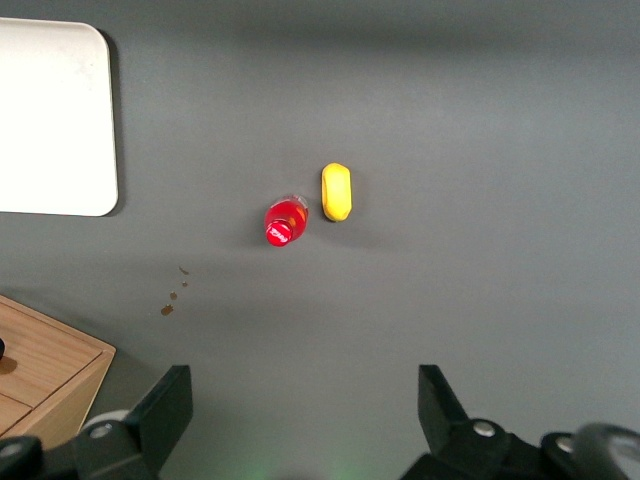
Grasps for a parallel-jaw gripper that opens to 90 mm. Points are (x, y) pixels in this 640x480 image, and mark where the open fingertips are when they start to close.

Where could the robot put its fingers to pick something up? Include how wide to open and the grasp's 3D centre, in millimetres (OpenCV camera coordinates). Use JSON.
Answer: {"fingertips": [[263, 215], [304, 234]], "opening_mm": 51, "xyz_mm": [-46, -17, 437]}

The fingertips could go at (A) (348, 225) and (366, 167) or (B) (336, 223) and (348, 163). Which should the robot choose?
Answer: B

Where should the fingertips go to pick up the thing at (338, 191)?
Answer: [[318, 166], [347, 219]]

